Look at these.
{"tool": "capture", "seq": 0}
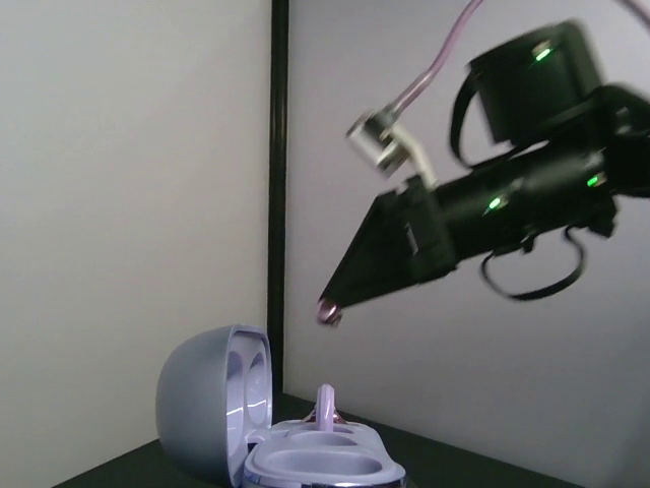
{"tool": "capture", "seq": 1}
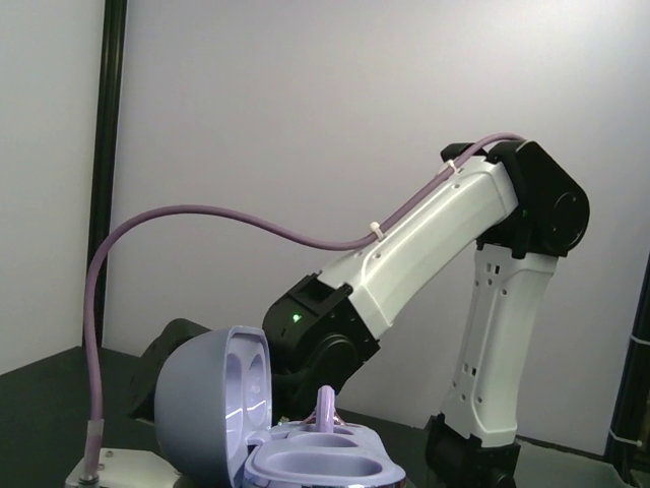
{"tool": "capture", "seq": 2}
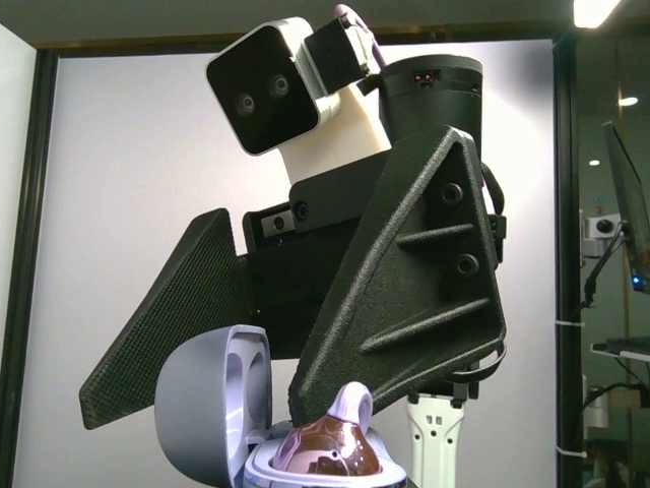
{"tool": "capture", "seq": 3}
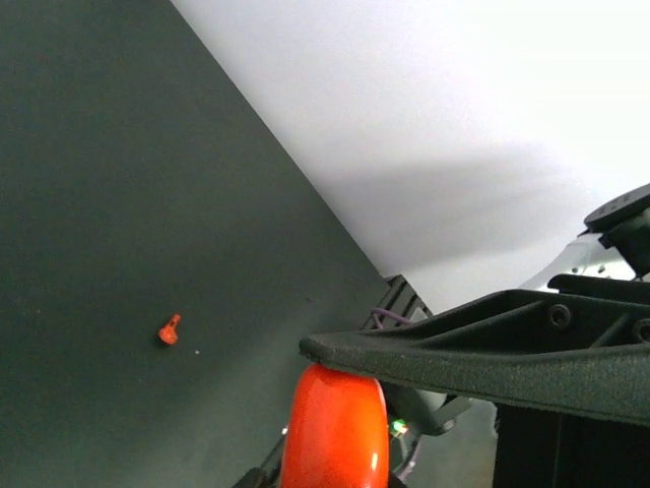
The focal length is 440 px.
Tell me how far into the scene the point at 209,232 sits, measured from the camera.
It's roughly 52.1 cm from the lens.
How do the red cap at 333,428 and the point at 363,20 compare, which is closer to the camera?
The closer one is the red cap at 333,428.
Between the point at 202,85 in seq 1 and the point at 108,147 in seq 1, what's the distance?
I'd say 24.0 cm.
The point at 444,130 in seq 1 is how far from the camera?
It's about 75.0 cm away.
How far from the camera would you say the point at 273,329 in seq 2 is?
Roughly 17.6 cm from the viewpoint.
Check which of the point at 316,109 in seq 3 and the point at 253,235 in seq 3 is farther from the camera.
My answer is the point at 316,109 in seq 3.
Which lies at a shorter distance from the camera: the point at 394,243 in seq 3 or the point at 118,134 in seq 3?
The point at 118,134 in seq 3, by the look of it.
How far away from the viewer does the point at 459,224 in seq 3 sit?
The point at 459,224 in seq 3 sits about 72.2 cm away.
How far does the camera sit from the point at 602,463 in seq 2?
249.6 cm from the camera.
